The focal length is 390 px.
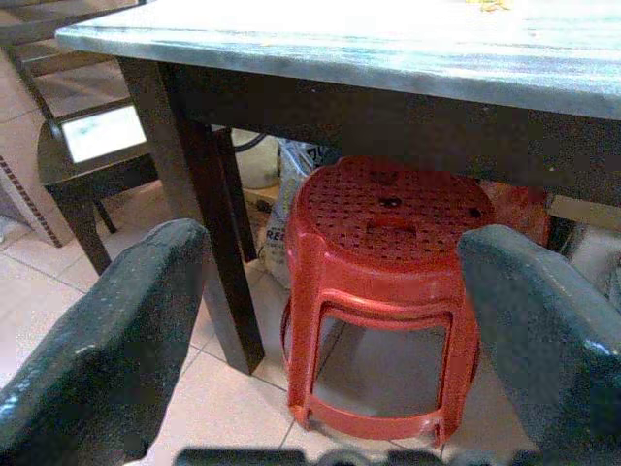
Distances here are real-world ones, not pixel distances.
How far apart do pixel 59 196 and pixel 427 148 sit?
2.378 feet

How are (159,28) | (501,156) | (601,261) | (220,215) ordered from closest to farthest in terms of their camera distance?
(501,156)
(159,28)
(220,215)
(601,261)

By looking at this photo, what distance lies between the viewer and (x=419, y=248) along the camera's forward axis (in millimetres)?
495

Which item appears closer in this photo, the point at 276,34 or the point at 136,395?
the point at 136,395

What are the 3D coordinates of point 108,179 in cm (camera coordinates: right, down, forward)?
(-40.5, -10.1, 78.9)

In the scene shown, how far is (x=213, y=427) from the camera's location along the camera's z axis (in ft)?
2.59

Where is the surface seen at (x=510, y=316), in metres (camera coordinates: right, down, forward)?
(0.041, 0.017, 0.079)

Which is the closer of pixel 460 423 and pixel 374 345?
pixel 460 423

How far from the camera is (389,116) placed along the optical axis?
0.33 metres

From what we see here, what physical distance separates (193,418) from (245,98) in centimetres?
68.1

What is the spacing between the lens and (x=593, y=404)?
6.0cm

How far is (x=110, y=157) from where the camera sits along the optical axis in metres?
0.80

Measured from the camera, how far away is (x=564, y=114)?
0.886ft

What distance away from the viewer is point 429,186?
0.58m

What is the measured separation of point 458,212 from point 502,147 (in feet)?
0.79

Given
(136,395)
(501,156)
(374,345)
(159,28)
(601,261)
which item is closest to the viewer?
(136,395)

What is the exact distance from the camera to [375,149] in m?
0.36

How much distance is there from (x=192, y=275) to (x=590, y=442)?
0.08 metres

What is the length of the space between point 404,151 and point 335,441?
2.063 ft

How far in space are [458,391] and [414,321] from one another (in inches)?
8.53

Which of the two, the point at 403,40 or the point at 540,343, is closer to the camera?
the point at 540,343

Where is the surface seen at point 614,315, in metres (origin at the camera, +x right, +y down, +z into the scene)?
(0.049, 0.014, 0.063)

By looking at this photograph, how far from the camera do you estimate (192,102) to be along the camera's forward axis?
0.45 metres
